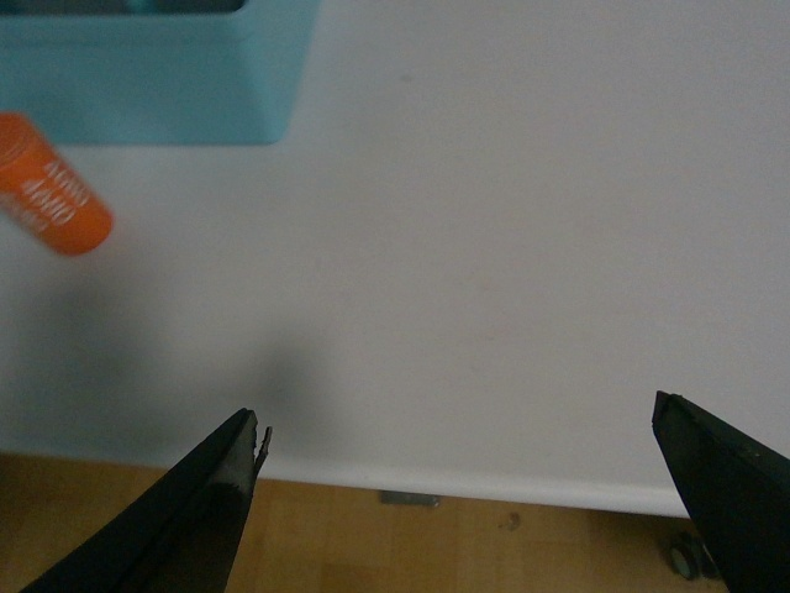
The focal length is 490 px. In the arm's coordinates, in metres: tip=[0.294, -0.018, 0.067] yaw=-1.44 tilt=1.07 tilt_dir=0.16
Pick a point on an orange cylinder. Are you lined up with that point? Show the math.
Orange cylinder: at (45, 197)
Where the gripper would land if it went straight down: (425, 575)
Offset right in the image: about -0.220 m
Offset up in the image: about 0.165 m
Image right, in the arm's axes = (cos(yaw), sin(yaw)) = (cos(-1.44), sin(-1.44)) = (0.130, -0.991)
Image up, in the arm's axes = (-sin(yaw), cos(yaw)) = (0.991, 0.130)
Move = offset right * image right + offset up * image up = -0.220 * (0.130, -0.991) + 0.165 * (0.991, 0.130) = (0.135, 0.239) m
Target = tip + move = (0.294, -0.018) + (0.135, 0.239) = (0.429, 0.221) m
Length of the move = sqrt(0.135^2 + 0.239^2) = 0.274 m
Lined up (within 0.02 m)? 0.274 >= 0.02, so no
